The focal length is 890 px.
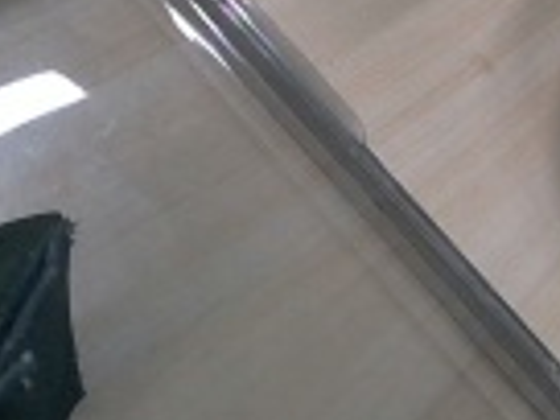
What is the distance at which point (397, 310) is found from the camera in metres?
0.165

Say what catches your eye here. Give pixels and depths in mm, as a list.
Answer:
- shiny tray (356, 158): 174 mm

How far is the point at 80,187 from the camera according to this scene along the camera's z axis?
14.5cm

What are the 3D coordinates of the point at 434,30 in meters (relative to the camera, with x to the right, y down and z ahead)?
(0.035, -0.041, 0.204)

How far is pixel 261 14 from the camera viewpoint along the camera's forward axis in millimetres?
179

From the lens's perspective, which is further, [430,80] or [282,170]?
[430,80]

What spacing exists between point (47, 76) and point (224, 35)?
0.038 m

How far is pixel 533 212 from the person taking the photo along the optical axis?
195 mm

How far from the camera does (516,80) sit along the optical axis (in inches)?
8.31

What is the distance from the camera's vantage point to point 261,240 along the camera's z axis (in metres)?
0.157

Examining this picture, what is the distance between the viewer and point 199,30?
169 millimetres

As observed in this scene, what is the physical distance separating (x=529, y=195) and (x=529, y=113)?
23 mm

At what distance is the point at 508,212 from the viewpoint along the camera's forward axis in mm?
191

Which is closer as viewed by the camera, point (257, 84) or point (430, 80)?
point (257, 84)

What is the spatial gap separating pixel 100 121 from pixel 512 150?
9.5 cm

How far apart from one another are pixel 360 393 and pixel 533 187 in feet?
0.232

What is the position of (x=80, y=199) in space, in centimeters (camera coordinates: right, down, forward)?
(-3.3, -0.2, 14.4)
